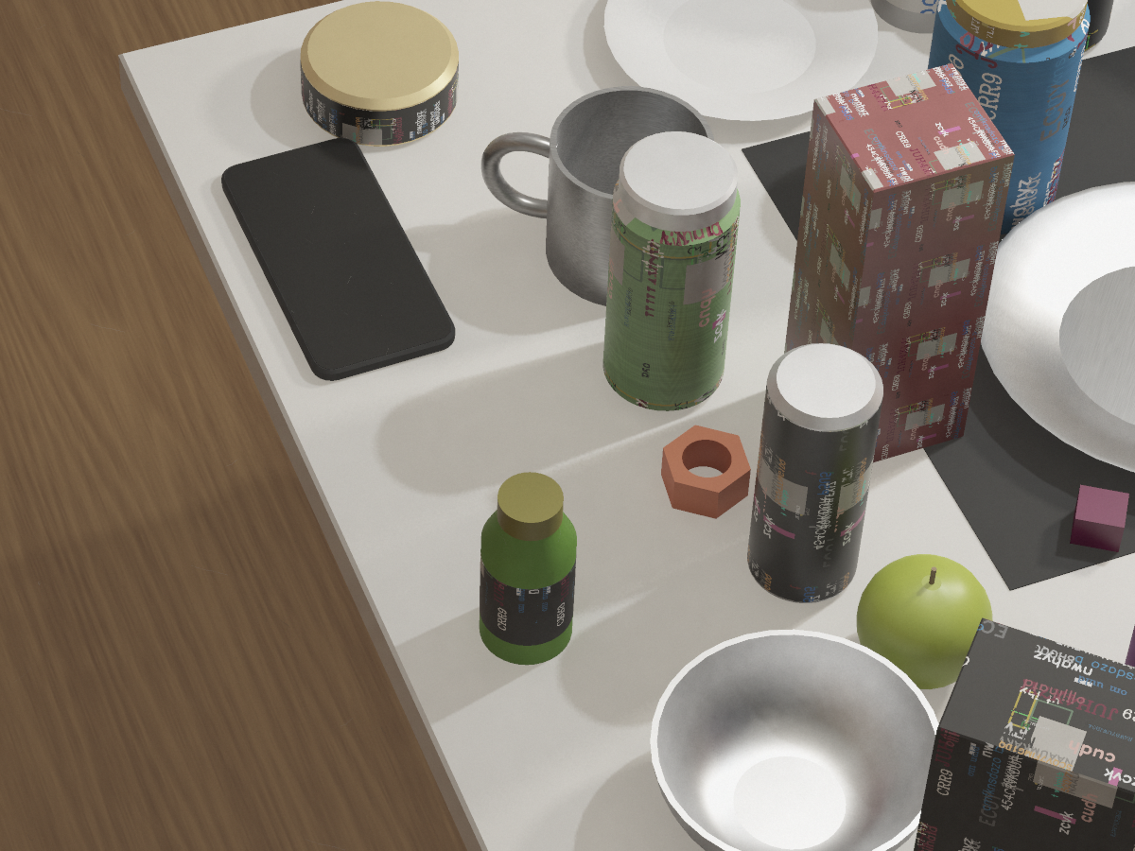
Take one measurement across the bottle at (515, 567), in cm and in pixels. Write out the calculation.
True size ≈ 4.3 cm
Endpoints: (481, 567), (575, 569)
Apparent size = sqrt((575 - 481)^2 + (569 - 567)^2) = 94 px
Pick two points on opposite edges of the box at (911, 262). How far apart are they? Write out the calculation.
True size ≈ 9.6 cm
Endpoints: (797, 249), (992, 272)
Apparent size = sqrt((992 - 797)^2 + (272 - 249)^2) = 196 px
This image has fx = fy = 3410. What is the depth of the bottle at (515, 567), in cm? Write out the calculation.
Distance = focal length * true size / apparent size = 3410 * 4.3 / 94 = 156.0 cm
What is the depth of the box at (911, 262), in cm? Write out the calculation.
Distance = focal length * true size / apparent size = 3410 * 9.6 / 196 = 167.0 cm
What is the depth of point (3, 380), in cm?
265.9
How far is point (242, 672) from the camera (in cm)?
248.1
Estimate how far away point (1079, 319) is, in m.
1.75
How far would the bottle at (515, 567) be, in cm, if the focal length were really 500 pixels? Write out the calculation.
Distance = focal length * true size / apparent size = 500 * 4.3 / 94 = 22.9 cm
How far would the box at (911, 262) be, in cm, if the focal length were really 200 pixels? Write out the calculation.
Distance = focal length * true size / apparent size = 200 * 9.6 / 196 = 9.8 cm
